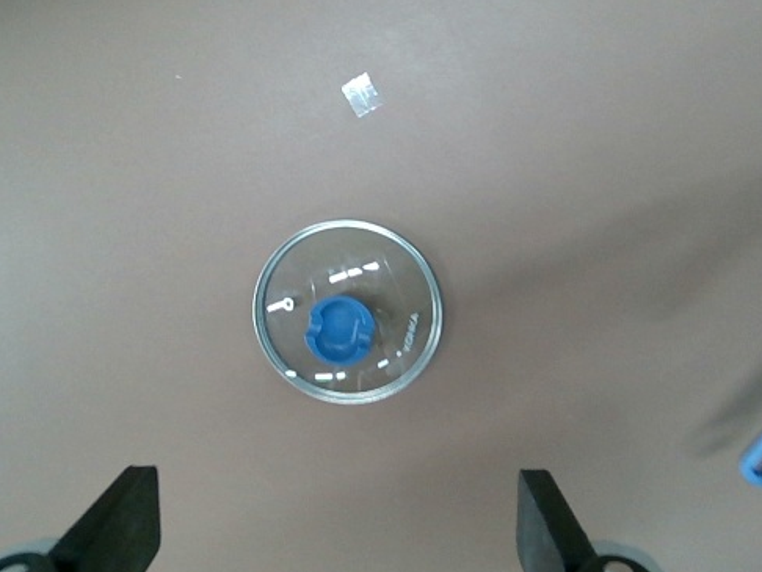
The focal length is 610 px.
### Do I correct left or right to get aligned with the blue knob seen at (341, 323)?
left

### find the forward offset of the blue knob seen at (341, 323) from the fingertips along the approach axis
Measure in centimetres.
34.4

